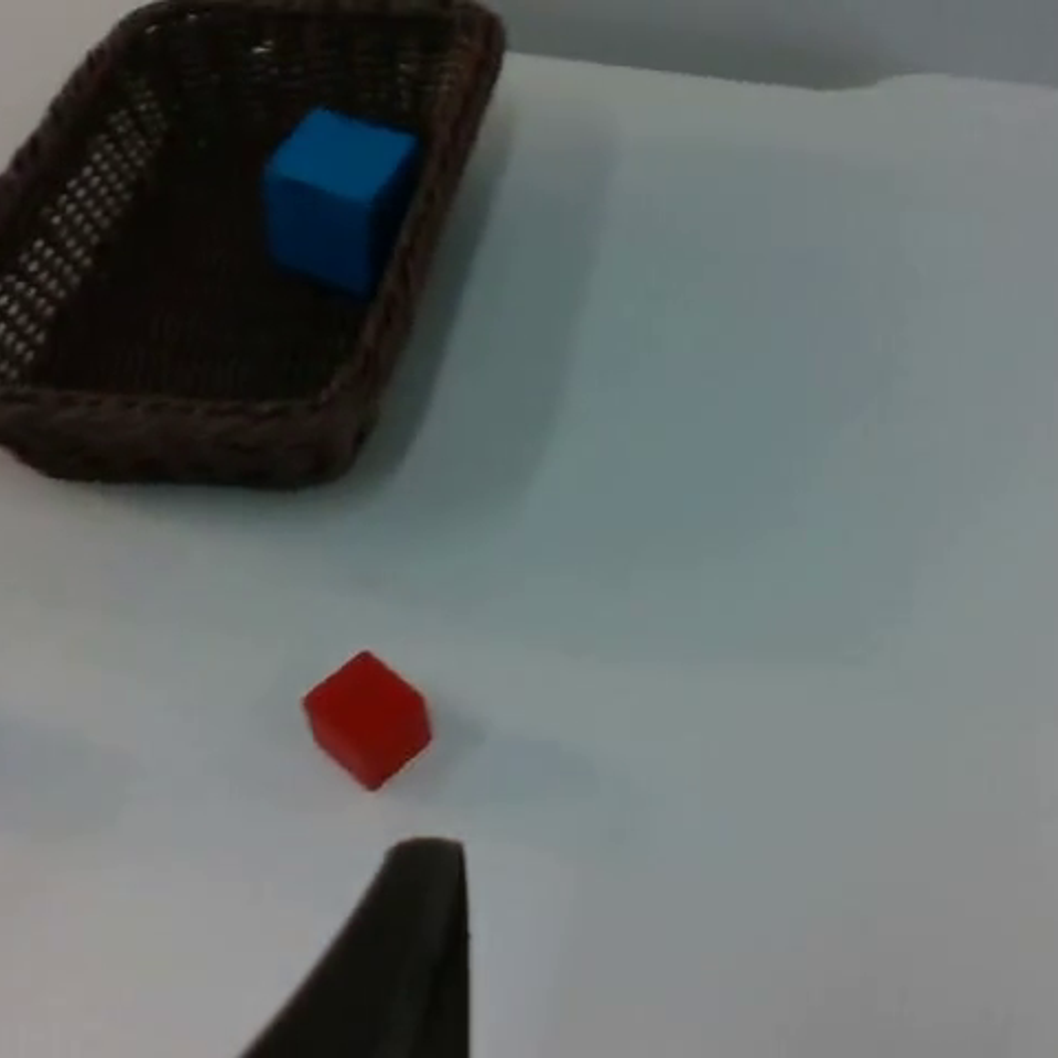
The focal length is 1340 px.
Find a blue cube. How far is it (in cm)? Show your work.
Position in the image: (340, 175)
Endpoints: (302, 274), (362, 123)
Size in the image = √((362 − 302)² + (274 − 123)²) = 162 px
Real size ≈ 6.9 cm
Distance = focal length × real size / size in the image = 1340 × 6.9 / 162 = 57.1 cm
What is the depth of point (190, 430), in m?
0.47
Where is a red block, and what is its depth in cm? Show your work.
Position in the image: (371, 726)
Endpoints: (329, 679), (410, 760)
Size in the image = √((410 − 329)² + (760 − 679)²) = 115 px
Real size ≈ 3.8 cm
Distance = focal length × real size / size in the image = 1340 × 3.8 / 115 = 44.3 cm
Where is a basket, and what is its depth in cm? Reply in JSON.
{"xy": [111, 329], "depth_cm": 58.9}
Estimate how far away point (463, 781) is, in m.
0.45
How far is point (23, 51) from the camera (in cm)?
76.6
